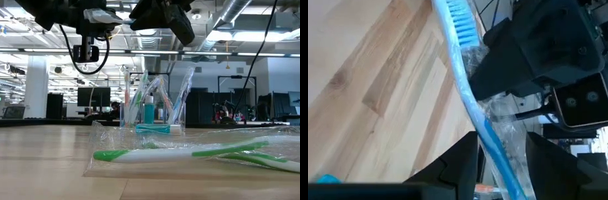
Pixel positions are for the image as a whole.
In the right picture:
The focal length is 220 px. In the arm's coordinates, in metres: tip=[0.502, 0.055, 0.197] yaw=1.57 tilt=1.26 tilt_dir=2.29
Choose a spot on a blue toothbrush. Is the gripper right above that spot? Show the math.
Blue toothbrush: pixel (463, 77)
Where the gripper would land: (500, 139)
Error right in the picture ≈ -0.021 m
Error up in the picture ≈ 0.028 m
Picture right, in the arm's axes = (cos(yaw), sin(yaw)) = (cos(1.57), sin(1.57)) = (0.001, 1.000)
Picture up, in the arm's axes = (-sin(yaw), cos(yaw)) = (-1.000, 0.001)
Move = error right * picture right + error up * picture up = -0.021 * (0.001, 1.000) + 0.028 * (-1.000, 0.001) = (-0.028, -0.021) m
Target = tip + move = (0.502, 0.055) + (-0.028, -0.021) = (0.474, 0.034) m
Length of the move = sqrt((-0.028)^2 + (-0.021)^2) = 0.035 m
Lined up (within 0.02 m)? 0.035 >= 0.02, so no
